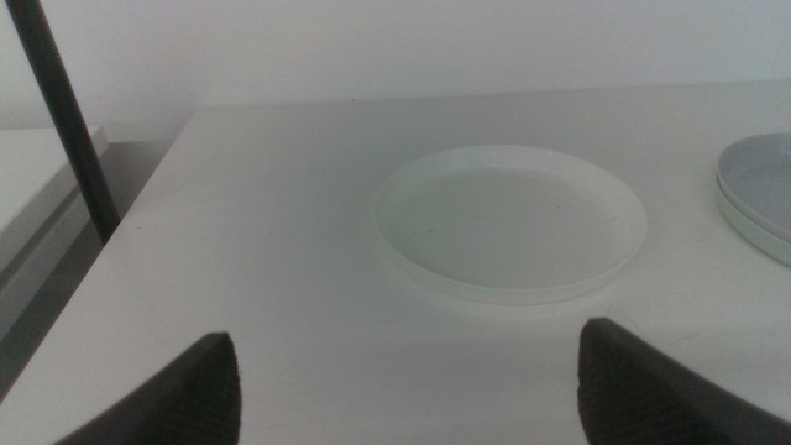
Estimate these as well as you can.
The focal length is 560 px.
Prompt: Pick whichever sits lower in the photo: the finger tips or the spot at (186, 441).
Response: The spot at (186, 441)

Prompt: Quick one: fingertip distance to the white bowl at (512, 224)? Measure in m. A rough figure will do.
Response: About 0.30 metres

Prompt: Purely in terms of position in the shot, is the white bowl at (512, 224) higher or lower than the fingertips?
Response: Higher

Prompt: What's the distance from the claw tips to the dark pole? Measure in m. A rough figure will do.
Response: About 0.41 metres

